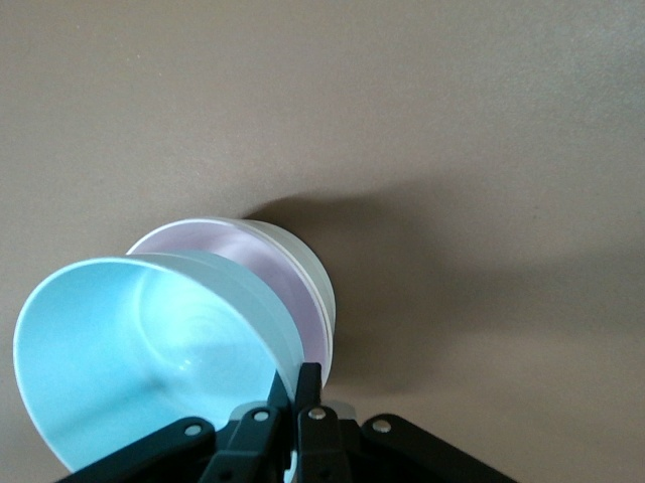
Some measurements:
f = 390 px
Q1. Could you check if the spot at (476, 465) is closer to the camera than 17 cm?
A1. yep

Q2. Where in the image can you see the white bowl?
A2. (315, 274)

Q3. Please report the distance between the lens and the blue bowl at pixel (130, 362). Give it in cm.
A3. 18.2 cm

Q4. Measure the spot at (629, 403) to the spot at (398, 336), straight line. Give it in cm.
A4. 11.6 cm

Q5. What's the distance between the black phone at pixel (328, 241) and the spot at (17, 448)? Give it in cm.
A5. There isn't a black phone in this view.

